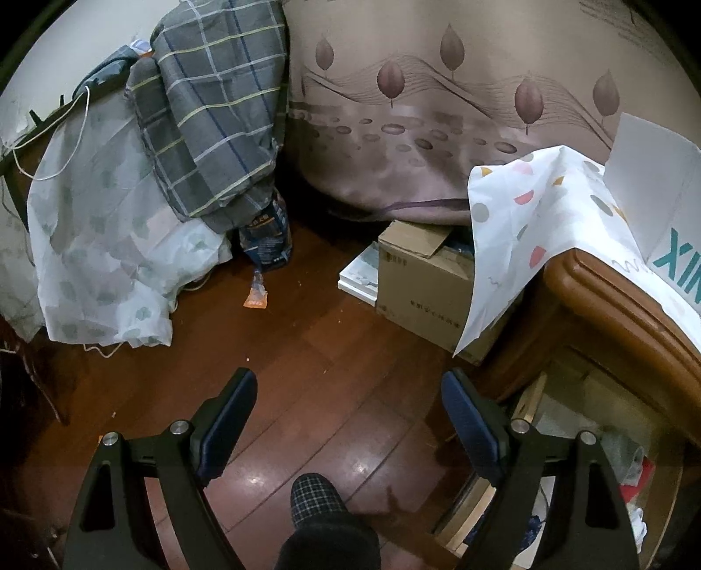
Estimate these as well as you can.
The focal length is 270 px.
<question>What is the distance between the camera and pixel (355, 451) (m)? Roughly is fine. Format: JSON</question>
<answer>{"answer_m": 0.49}</answer>
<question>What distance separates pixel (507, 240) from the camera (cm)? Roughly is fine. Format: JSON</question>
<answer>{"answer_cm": 35}</answer>
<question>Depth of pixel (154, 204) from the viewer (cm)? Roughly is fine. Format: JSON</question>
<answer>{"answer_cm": 59}</answer>
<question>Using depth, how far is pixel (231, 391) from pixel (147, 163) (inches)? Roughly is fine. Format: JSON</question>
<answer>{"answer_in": 31}</answer>
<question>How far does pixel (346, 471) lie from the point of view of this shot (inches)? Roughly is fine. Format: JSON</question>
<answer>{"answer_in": 18}</answer>
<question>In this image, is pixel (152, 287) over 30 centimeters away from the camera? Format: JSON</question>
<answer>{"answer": true}</answer>
